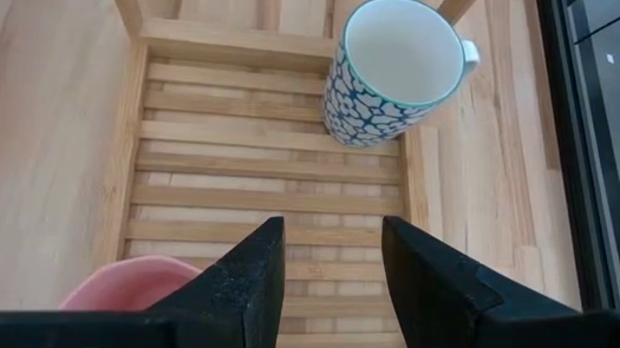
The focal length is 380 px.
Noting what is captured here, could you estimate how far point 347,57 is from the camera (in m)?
0.241

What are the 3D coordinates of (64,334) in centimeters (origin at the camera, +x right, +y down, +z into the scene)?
(-2.2, 1.5, 3.4)

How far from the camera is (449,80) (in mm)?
252

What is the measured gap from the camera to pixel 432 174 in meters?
0.354

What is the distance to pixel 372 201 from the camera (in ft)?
1.086

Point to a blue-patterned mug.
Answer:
[392, 69]

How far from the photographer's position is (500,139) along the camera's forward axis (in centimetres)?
38.0

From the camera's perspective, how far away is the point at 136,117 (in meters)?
0.295

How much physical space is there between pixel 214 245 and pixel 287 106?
0.135 meters

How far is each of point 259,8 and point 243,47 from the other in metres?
0.069

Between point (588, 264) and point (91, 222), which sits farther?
point (588, 264)

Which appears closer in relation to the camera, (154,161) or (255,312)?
(255,312)

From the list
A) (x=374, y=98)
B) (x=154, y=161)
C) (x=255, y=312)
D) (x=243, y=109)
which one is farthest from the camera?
(x=243, y=109)

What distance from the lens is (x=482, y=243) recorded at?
0.343 m

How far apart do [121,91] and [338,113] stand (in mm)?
174

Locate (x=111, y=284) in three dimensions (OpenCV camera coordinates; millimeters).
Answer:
(-105, 58, 199)

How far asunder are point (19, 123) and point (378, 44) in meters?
0.279

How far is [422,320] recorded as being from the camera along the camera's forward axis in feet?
0.261
